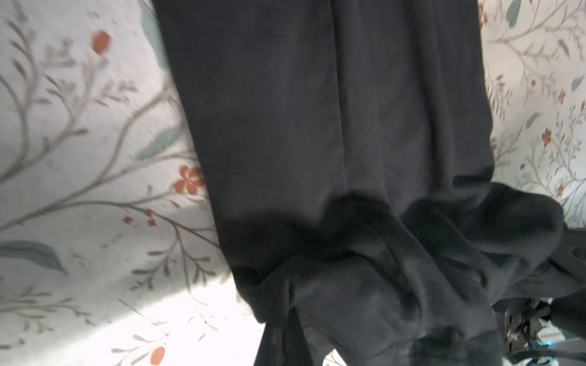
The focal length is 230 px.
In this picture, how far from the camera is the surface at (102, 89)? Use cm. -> 10.1 cm
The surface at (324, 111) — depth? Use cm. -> 13.1 cm
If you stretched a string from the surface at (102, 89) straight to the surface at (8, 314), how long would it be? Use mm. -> 103 mm
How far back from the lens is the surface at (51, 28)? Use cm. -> 9.2 cm
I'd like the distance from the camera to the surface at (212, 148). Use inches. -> 4.6 in
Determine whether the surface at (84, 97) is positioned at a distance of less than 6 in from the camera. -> yes
